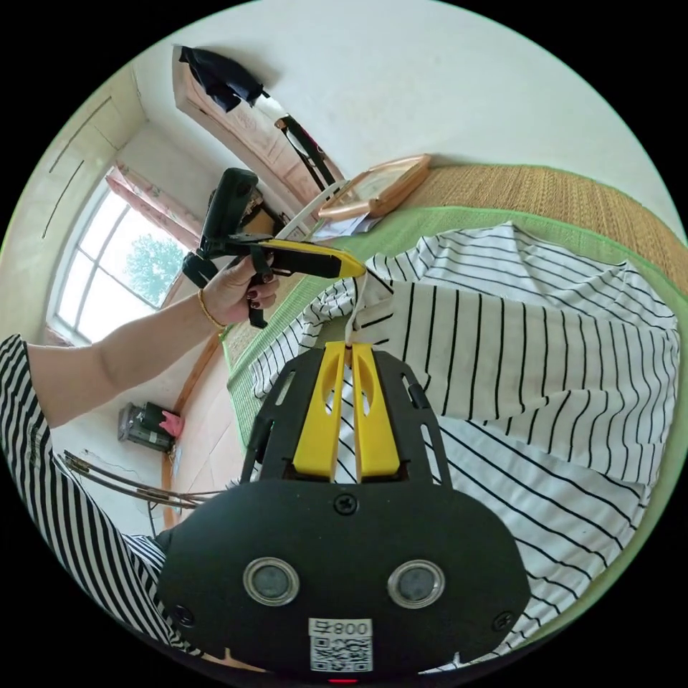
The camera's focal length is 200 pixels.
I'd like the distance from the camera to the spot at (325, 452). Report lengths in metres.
0.063 m

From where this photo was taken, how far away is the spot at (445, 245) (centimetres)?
36.9 cm

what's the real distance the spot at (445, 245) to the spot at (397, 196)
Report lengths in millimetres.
345 mm

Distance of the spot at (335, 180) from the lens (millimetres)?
1017 mm

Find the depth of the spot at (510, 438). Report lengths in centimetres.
17.7 cm

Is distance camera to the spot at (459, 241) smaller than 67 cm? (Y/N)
Y

